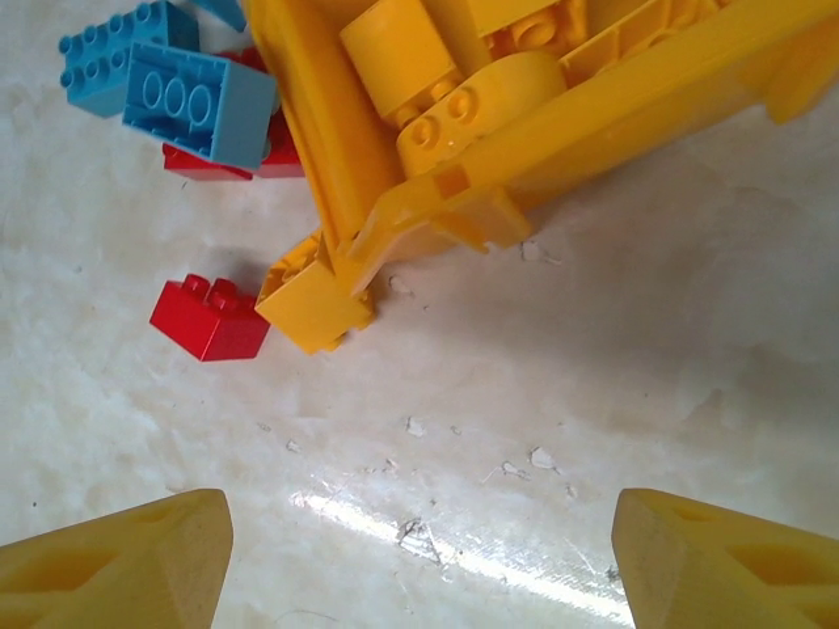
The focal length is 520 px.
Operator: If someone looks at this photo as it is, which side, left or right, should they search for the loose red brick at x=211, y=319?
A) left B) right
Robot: A
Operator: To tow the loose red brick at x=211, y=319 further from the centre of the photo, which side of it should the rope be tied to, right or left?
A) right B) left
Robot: B
